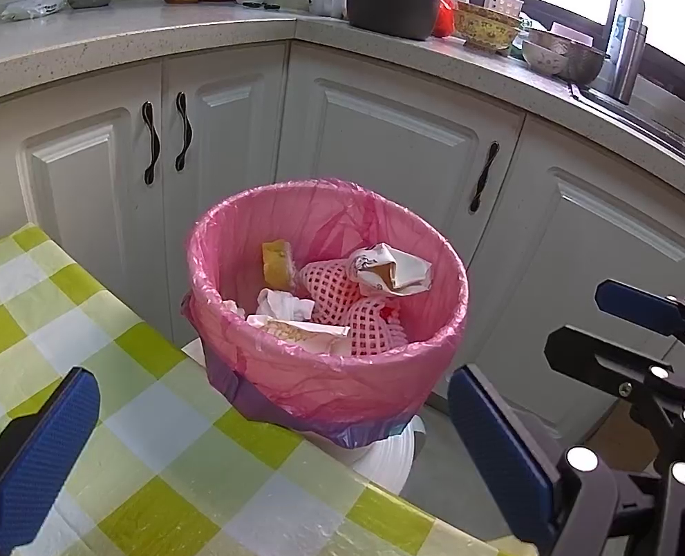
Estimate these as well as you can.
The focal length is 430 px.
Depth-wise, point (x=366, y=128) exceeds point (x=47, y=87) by 38.5 cm.
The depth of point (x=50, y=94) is 36.6 cm.
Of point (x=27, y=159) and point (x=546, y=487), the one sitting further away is point (x=27, y=159).
